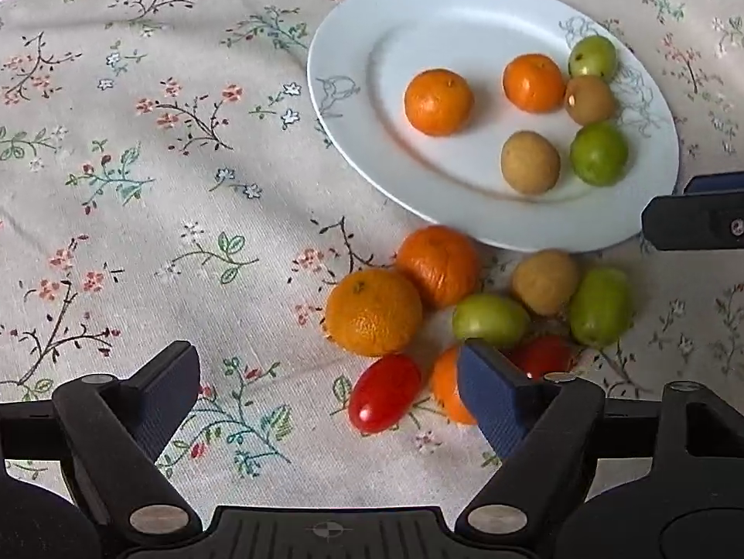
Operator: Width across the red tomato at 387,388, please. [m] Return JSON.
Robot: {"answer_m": 0.021}
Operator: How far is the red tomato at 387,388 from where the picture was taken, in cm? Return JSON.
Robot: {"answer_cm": 18.9}
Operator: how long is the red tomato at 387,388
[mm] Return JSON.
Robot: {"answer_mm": 30}
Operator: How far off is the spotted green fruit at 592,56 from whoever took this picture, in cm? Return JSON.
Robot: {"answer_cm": 28.5}
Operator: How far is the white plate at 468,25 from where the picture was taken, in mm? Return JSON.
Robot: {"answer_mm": 326}
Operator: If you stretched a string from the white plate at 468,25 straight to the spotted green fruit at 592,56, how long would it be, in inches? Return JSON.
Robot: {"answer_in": 3.1}
